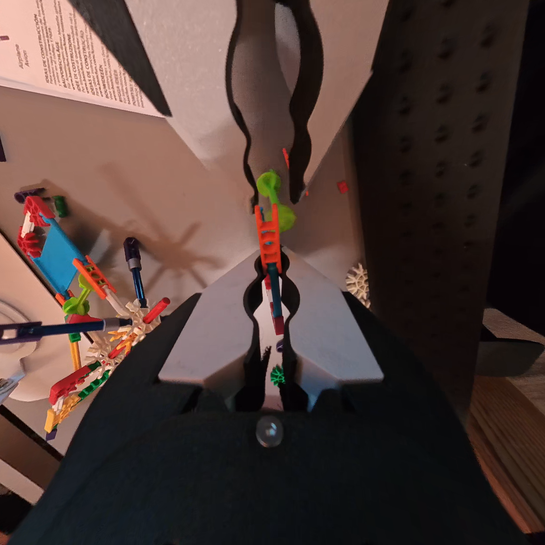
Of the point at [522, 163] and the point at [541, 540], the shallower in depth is the point at [522, 163].
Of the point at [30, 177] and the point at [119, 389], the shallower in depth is the point at [119, 389].
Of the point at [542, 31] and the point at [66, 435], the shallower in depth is the point at [542, 31].
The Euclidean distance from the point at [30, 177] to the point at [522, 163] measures 42.7 centimeters.
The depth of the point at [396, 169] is 15.8 centimeters.
